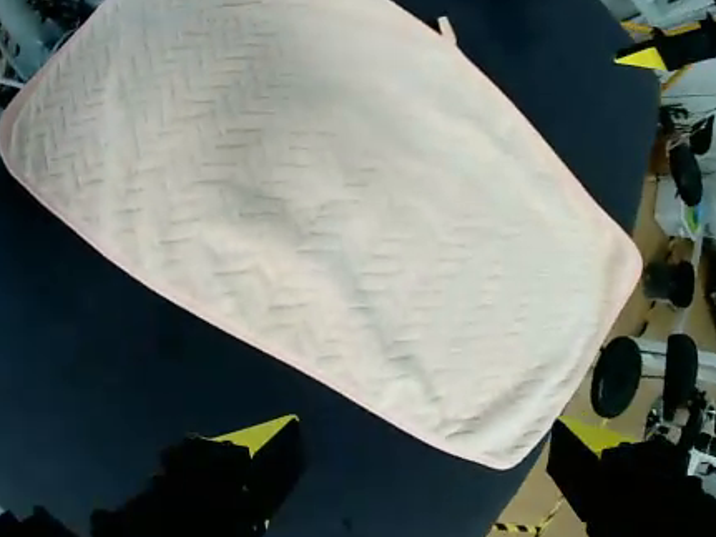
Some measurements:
[request] Which object lies further away from the lens, the point at (499,187) or the towel @ (308,175)?
[reply] point at (499,187)
[request] Report the depth value at the point at (703,133). (Unit: centimeters) Number only.
[reply] 78.2
[request] Quick check: how far is the point at (379,72) from the towel @ (308,175), in centimeters? Number only.
[reply] 12.1
[request] How far does the camera sit from the point at (379,72), in centimeters? Number only.
[reply] 28.8
[request] Depth to the point at (343,331), please. (Unit: centimeters) Number only.
[reply] 27.4
[request] How far is the point at (343,331) located from the point at (351,491), in centimeters? Number only.
[reply] 15.5
